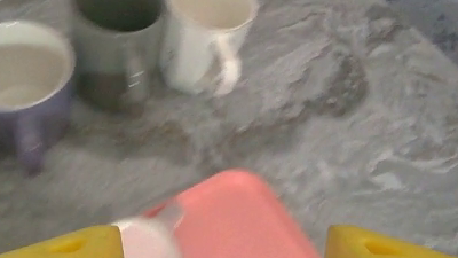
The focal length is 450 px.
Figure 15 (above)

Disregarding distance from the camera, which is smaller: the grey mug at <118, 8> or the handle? the handle
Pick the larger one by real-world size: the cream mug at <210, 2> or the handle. the cream mug
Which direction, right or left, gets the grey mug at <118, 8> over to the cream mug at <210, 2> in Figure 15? right
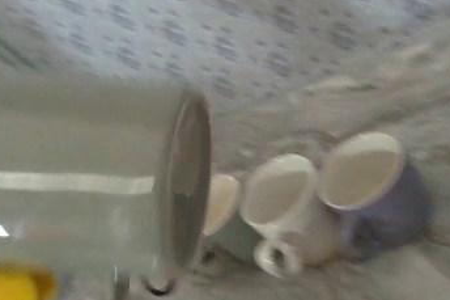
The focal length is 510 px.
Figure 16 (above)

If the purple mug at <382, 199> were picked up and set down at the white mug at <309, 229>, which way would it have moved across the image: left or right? left
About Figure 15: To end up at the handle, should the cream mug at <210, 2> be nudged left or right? left
